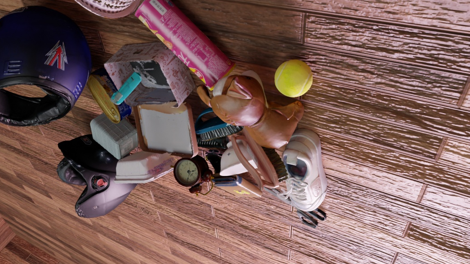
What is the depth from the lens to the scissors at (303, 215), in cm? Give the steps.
Opposite edges: (264, 189), (326, 217)
Actual span across the line of sight ≈ 16.9 cm
Span in the image = √((326 − 264)² + (217 − 189)²) = 68 px
Focal length ≈ 410 px
Distance from the camera = focal length × actual span ÷ span in the image = 410 × 16.9 ÷ 68 = 101.9 cm
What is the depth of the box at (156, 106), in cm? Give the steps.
Opposite edges: (135, 43), (185, 157)
Actual span across the line of sight ≈ 28.9 cm
Span in the image = √((185 − 135)² + (157 − 43)²) = 124 px
Distance from the camera = focal length × actual span ÷ span in the image = 410 × 28.9 ÷ 124 = 95.6 cm
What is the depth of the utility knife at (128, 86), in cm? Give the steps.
Opposite edges: (139, 74), (113, 103)
Actual span across the line of sight ≈ 8.8 cm
Span in the image = √((139 − 113)² + (103 − 74)²) = 39 px
Distance from the camera = focal length × actual span ÷ span in the image = 410 × 8.8 ÷ 39 = 92.5 cm
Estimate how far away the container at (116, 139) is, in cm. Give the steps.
Opposite edges: (94, 117), (133, 150)
Actual span across the line of sight ≈ 14.2 cm
Span in the image = √((133 − 94)² + (150 − 117)²) = 51 px
Distance from the camera = focal length × actual span ÷ span in the image = 410 × 14.2 ÷ 51 = 114.2 cm
